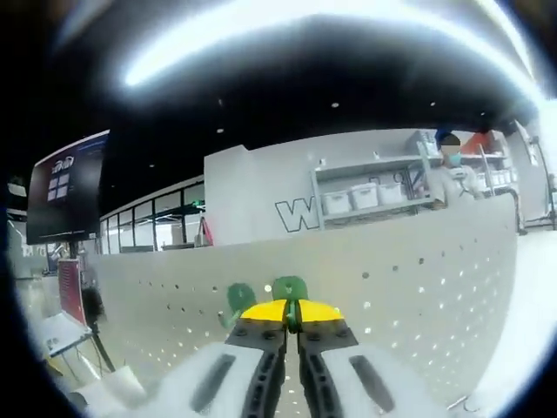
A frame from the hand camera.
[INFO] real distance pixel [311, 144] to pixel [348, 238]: 2.84 meters
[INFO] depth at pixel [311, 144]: 2.73 meters
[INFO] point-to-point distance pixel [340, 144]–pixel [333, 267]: 2.86 meters
